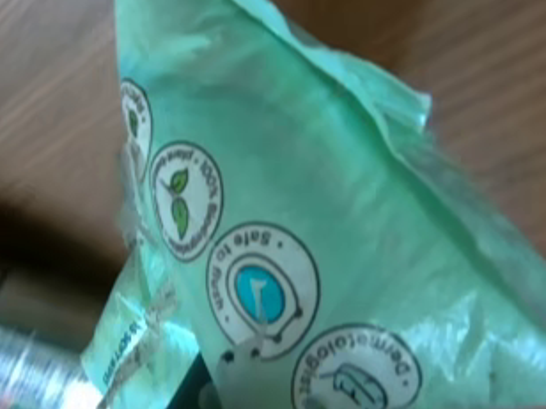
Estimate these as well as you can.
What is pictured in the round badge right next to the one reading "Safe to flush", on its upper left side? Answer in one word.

Leaves

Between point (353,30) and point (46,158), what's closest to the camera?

Point (353,30).

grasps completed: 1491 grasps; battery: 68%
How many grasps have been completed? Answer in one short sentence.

1491 grasps have been completed.

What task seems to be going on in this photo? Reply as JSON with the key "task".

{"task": "handling a green packet"}

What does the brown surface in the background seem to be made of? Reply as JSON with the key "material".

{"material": "wood"}

